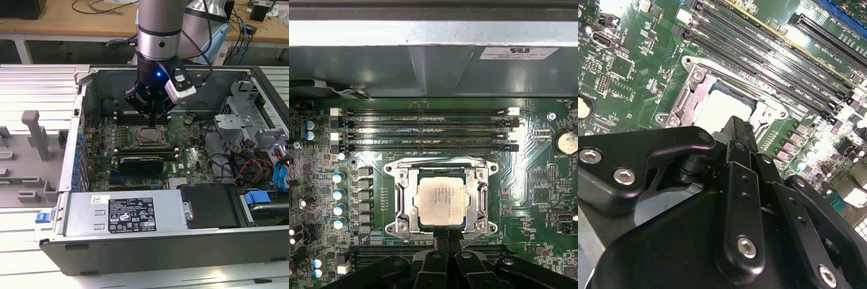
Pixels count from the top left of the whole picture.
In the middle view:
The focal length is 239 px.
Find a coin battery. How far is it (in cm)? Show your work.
Pixel: (568, 142)
Opposite edges: (567, 131), (567, 154)
Size in the image = 154 − 131 = 23 px
Actual size ≈ 2.1 cm
Distance = focal length × actual size ÷ size in the image = 239 × 2.1 ÷ 23 = 21.8 cm
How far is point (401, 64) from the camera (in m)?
0.126
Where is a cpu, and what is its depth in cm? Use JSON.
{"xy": [441, 202], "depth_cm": 21.2}
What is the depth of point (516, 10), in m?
0.064
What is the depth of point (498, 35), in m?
0.064
